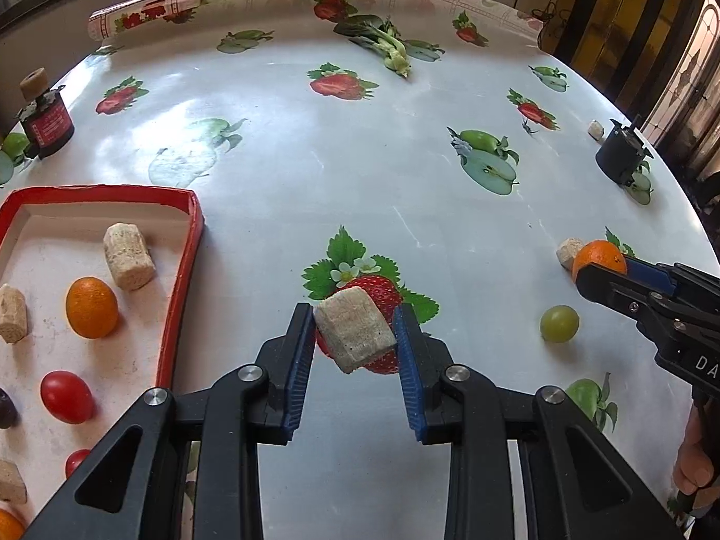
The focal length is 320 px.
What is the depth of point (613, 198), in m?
0.286
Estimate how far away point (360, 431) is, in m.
0.139
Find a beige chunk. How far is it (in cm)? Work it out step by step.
Location: (356, 330)
Edges: (326, 343), (380, 312)
Size in the image = sqrt((380 - 326)^2 + (343 - 312)^2) = 62 px
Real size ≈ 2.3 cm
Depth = focal length * real size / size in the image = 320 * 2.3 / 62 = 11.9 cm
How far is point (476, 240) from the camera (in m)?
0.220
